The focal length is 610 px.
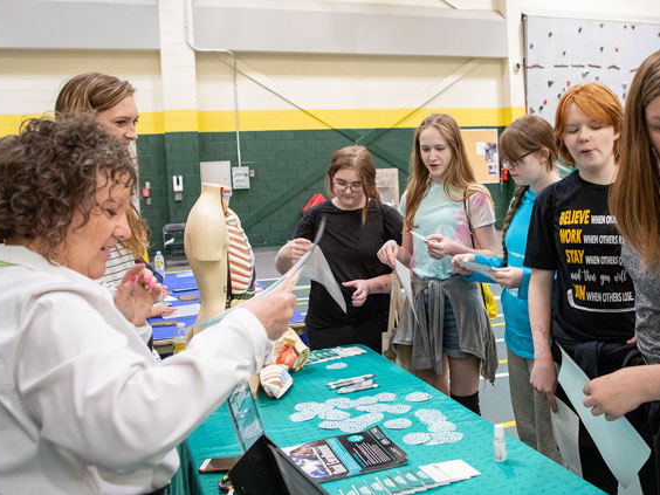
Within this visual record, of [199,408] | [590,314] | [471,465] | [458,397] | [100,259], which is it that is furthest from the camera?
[458,397]

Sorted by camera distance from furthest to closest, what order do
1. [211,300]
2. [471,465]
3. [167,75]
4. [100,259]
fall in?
[167,75] > [211,300] > [471,465] > [100,259]

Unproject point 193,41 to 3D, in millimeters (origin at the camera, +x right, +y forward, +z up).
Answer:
(-1939, 8848, 2943)

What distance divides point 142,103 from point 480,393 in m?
6.84

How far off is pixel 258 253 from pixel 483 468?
841 cm

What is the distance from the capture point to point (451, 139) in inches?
105

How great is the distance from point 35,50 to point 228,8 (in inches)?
105

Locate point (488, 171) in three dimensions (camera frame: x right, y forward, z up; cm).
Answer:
(280, 1063, 135)

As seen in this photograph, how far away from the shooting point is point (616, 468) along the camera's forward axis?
132 centimetres

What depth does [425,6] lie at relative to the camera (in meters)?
9.91

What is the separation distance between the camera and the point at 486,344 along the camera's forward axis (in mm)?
2623

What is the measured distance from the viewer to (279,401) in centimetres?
203

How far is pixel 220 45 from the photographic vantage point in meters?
8.98

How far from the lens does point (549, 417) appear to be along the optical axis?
215 centimetres

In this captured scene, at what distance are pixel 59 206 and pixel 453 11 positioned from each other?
10051 mm

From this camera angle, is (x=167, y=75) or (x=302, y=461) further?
(x=167, y=75)

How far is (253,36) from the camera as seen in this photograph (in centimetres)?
908

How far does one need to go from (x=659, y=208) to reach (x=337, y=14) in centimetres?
878

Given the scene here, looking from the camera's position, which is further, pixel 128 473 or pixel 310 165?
pixel 310 165

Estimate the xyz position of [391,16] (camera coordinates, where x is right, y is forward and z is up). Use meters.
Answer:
(0.97, 9.58, 3.64)

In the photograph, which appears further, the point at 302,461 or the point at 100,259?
the point at 302,461

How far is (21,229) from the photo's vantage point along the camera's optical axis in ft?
3.22

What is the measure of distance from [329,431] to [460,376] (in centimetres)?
107
